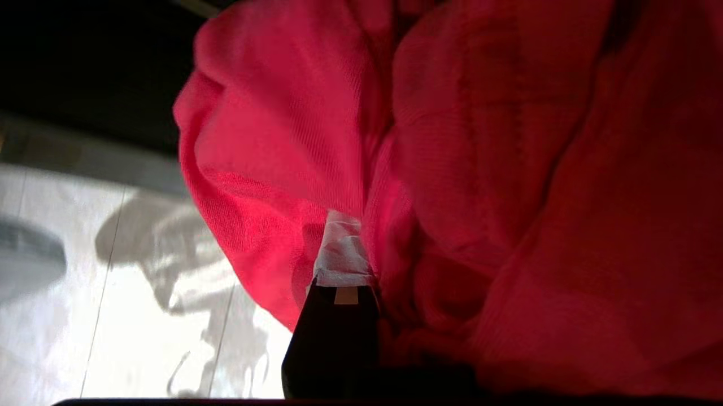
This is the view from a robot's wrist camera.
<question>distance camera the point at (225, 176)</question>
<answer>~11.3 cm</answer>
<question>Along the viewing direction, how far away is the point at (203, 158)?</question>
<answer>~10.9 cm</answer>
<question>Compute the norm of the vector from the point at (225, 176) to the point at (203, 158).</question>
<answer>~0.8 cm</answer>
